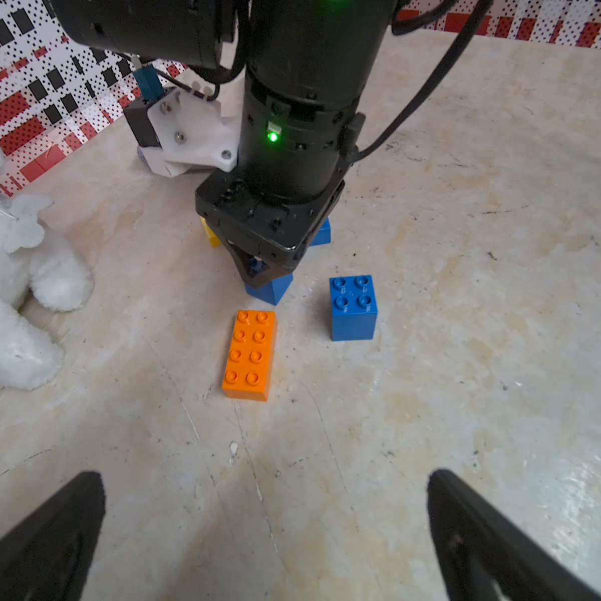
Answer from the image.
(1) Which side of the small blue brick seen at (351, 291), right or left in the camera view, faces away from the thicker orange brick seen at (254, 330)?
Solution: Right
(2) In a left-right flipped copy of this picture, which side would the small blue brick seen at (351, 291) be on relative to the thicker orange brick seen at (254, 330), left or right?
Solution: Left
